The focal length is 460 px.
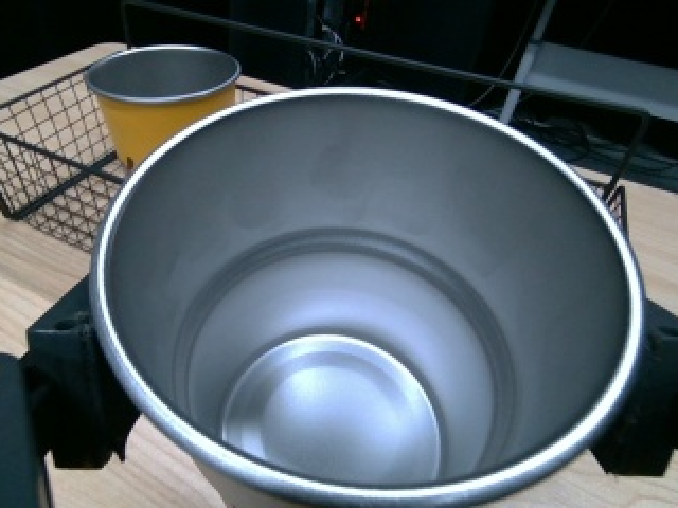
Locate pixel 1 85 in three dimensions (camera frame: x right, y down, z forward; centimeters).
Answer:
(-36.4, -18.2, 46.4)

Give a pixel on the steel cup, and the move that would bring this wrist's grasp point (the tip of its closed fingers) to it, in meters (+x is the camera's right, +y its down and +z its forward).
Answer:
(361, 307), offset (0.006, 0.007, 0.001)

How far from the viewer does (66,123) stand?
41.8 centimetres

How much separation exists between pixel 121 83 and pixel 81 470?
0.217m

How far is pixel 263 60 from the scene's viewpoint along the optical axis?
1.414m

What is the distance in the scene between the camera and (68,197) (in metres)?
0.337

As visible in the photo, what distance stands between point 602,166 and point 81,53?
1701mm

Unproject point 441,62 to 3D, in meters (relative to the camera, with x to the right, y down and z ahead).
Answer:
(0.338, -0.638, 1.560)

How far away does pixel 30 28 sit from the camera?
3.597 ft

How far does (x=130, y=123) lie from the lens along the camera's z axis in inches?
9.13

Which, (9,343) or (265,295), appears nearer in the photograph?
(265,295)

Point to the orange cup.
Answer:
(159, 89)

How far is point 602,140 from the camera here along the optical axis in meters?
1.847

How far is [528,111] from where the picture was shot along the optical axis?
198.1 centimetres

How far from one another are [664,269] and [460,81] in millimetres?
1279

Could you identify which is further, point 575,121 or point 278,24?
point 575,121

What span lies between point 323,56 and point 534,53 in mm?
704

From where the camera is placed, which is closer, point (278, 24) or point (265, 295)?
point (265, 295)

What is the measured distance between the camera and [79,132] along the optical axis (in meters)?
0.407
